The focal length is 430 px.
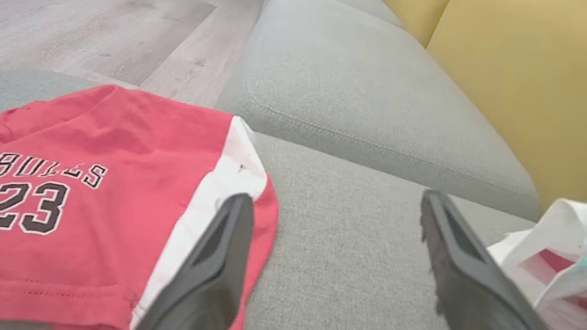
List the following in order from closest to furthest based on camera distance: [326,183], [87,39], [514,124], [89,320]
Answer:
[89,320] → [326,183] → [514,124] → [87,39]

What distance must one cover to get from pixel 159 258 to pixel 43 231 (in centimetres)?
5.5

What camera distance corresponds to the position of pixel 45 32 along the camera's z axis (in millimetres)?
1381

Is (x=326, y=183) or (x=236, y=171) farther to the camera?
(x=326, y=183)

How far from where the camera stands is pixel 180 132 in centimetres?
33.8

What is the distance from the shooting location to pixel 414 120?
2.308 feet

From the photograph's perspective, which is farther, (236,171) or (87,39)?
(87,39)

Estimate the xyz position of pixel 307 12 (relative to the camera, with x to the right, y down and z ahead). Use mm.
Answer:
(38, -404, 1143)

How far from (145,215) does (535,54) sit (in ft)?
3.133

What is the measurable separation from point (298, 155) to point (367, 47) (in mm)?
629

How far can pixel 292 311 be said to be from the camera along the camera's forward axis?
25.9cm

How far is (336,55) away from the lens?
85.5 centimetres

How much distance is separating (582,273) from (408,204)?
22.5 cm

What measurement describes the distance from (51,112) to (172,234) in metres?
0.131

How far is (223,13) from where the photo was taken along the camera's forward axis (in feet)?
7.466

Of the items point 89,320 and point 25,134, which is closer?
point 89,320

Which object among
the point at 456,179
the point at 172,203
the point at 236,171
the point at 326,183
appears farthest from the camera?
the point at 456,179

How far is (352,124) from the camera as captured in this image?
64.6 centimetres

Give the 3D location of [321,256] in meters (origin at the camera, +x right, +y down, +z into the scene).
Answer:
(0.020, 0.065, 0.306)

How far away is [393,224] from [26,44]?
1295mm

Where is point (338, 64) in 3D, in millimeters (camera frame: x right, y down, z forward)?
(86, -187, 799)

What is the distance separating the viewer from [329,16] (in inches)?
46.31

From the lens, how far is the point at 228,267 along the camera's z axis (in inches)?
3.48
